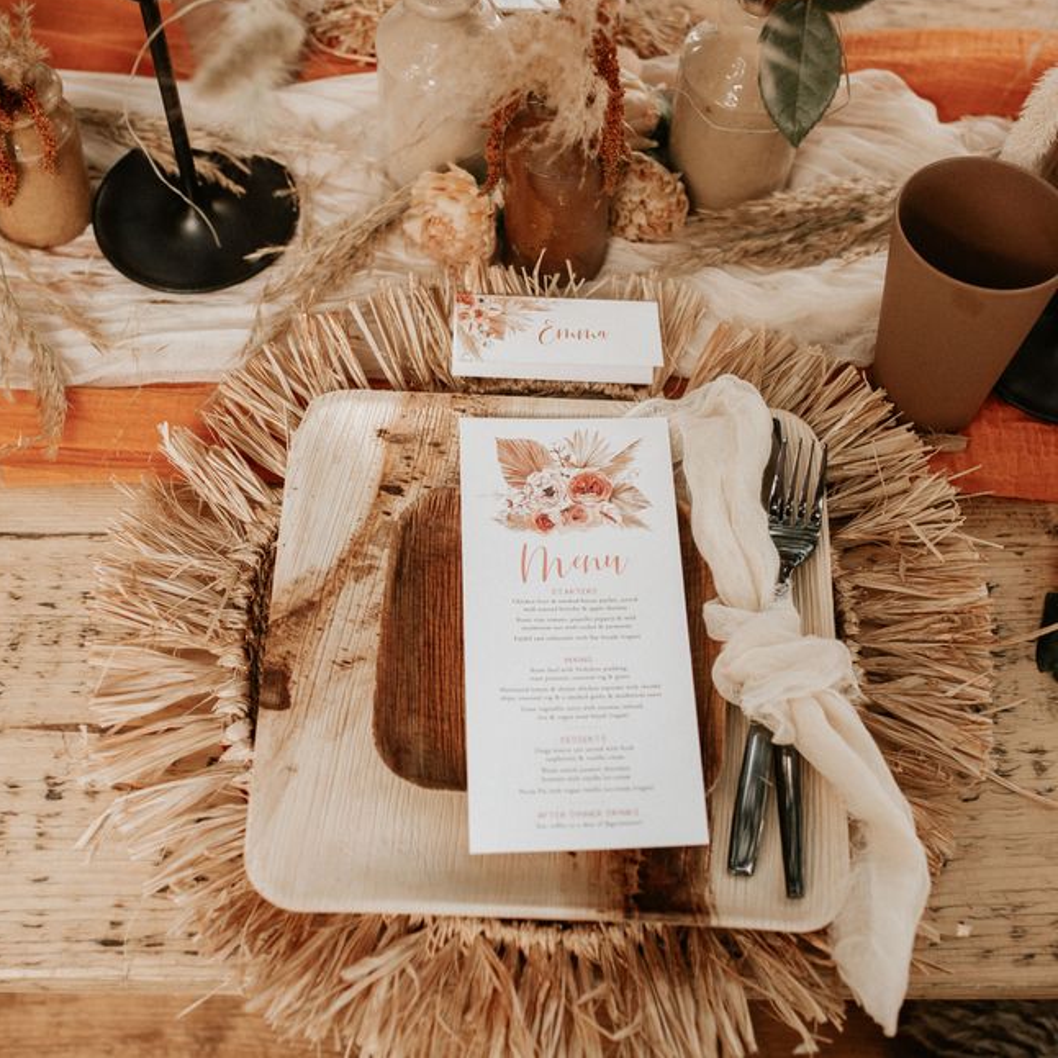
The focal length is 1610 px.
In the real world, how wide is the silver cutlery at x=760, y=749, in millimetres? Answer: Approximately 21 millimetres
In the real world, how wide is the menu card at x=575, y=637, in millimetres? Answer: Approximately 99 millimetres
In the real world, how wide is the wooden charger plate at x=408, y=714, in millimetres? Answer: Approximately 293 millimetres
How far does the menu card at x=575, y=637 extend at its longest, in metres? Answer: Approximately 0.192 metres
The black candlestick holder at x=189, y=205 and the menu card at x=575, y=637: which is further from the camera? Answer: The black candlestick holder
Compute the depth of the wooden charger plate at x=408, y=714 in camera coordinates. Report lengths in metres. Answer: Approximately 0.716 metres
